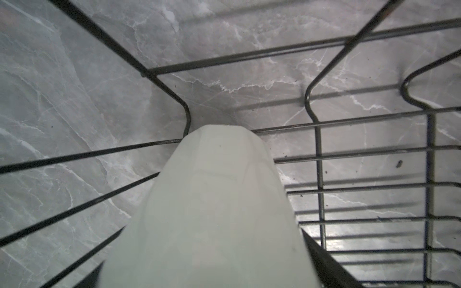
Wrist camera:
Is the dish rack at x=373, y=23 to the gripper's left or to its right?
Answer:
right
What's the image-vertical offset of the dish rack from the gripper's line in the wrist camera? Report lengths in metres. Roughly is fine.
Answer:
up 0.10 m
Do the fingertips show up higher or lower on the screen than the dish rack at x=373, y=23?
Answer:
lower
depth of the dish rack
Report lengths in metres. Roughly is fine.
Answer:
approximately 0.07 m
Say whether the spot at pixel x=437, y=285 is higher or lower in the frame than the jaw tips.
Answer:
lower
